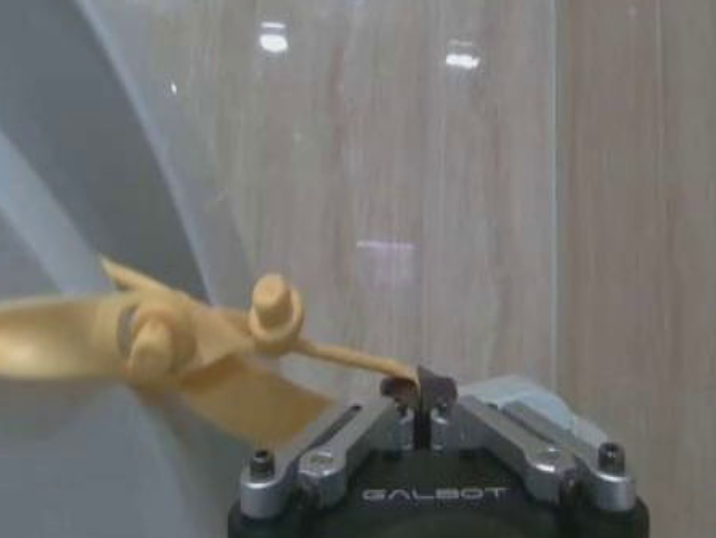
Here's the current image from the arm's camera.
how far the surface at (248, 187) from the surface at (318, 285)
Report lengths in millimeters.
Approx. 133 millimeters.

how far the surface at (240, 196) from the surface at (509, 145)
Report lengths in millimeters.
Approx. 359 millimeters.

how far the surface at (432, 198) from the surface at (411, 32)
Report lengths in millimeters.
Approx. 172 millimeters.

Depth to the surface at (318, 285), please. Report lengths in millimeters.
Approx. 676 millimeters.

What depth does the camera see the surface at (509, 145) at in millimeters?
Approx. 678 millimeters.

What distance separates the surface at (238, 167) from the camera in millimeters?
Approx. 683 millimeters.

